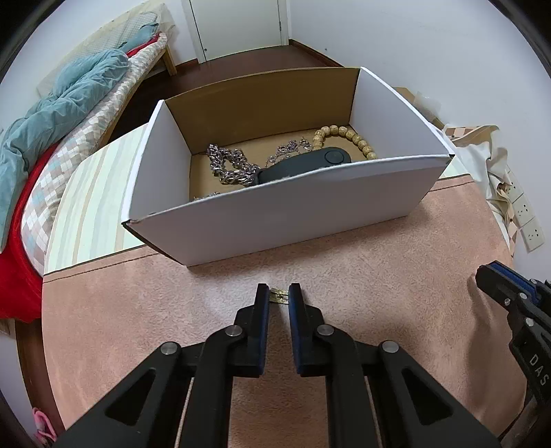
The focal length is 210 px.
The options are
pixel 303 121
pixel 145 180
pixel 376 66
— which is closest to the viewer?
pixel 145 180

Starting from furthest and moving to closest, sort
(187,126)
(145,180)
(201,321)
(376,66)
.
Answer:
(376,66), (187,126), (201,321), (145,180)

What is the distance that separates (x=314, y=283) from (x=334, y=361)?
73 millimetres

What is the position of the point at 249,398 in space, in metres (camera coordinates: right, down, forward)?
(-0.018, 0.104, 0.103)

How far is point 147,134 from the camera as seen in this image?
10.7 centimetres

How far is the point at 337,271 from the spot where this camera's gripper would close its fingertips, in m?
0.042

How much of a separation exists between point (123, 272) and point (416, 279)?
0.770ft

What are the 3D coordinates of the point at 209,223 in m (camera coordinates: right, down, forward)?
(-0.032, -0.005, 0.095)

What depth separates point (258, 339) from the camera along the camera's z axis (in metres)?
0.072

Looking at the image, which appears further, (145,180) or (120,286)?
(120,286)

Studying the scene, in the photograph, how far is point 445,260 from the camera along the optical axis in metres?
0.130

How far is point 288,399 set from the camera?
0.333 feet

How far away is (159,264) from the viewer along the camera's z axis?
0.479 ft

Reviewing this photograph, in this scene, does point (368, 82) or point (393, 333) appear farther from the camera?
point (368, 82)

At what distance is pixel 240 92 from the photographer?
0.144 m

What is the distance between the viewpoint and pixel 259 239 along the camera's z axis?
12.5 cm

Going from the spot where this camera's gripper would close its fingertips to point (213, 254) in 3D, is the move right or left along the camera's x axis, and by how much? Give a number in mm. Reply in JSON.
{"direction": "left", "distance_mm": 41}

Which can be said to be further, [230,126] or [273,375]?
[230,126]

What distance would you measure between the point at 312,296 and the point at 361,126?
0.162m

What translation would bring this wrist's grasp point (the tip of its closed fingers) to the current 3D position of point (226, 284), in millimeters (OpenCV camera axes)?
(-34, 0, 6)

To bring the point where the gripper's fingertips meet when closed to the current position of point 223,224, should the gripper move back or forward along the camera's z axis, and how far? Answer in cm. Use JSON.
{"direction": "back", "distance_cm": 3.1}

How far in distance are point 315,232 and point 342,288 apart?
0.041 meters

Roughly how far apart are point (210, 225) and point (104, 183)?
22.1 centimetres

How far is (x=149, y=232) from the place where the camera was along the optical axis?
0.089 m

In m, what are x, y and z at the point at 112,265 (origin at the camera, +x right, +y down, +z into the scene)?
(-0.152, 0.030, 0.149)

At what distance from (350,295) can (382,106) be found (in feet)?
0.486

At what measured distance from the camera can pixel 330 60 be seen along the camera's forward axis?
3.732ft
